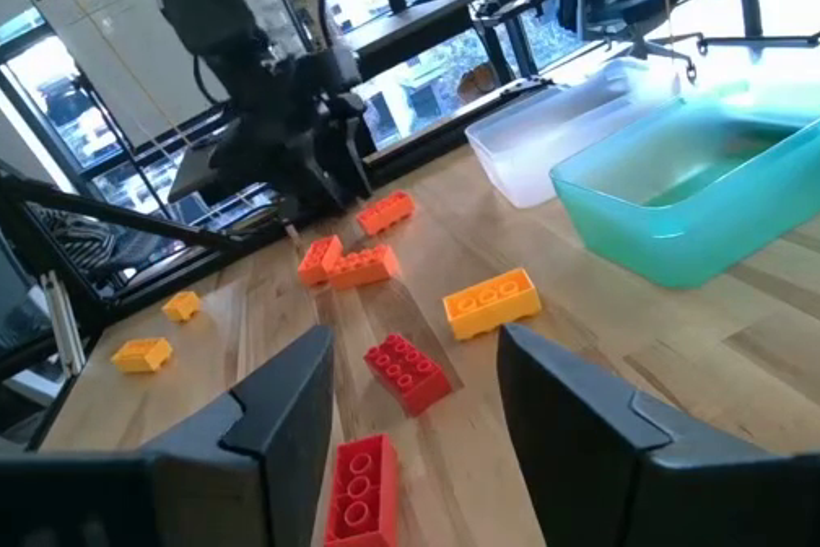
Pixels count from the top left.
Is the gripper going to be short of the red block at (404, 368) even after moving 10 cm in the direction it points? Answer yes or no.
yes

